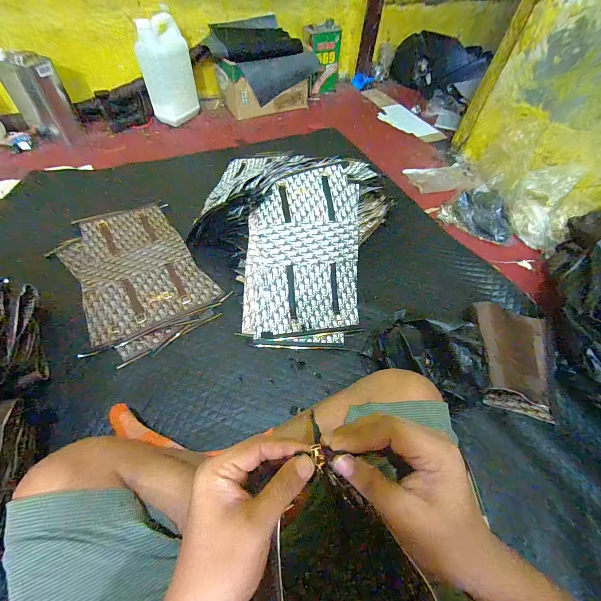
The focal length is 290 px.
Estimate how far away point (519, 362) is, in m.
0.656
